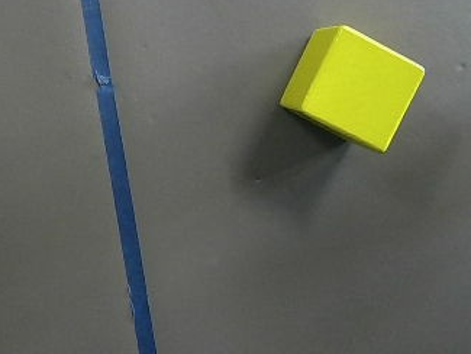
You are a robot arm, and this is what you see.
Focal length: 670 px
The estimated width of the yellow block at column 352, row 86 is 6.1 cm.
